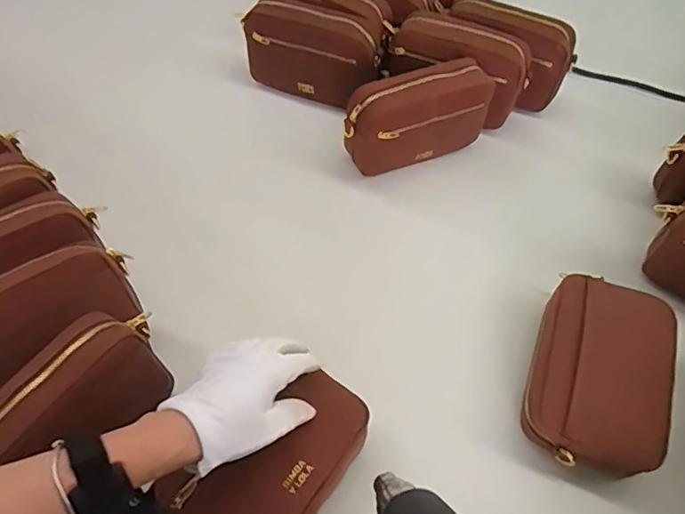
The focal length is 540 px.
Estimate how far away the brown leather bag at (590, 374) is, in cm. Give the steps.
Endpoints: (599, 277), (599, 469)
True span: about 19.3 cm
Apparent span = 469 - 277 = 192 px
Depth = focal length * true span / apparent span = 540 * 19.3 / 192 = 54.3 cm
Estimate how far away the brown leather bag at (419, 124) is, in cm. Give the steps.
Endpoints: (343, 136), (494, 91)
True span: about 20.8 cm
Apparent span = sqrt((494 - 343)^2 + (136 - 91)^2) = 158 px
Depth = focal length * true span / apparent span = 540 * 20.8 / 158 = 71.1 cm
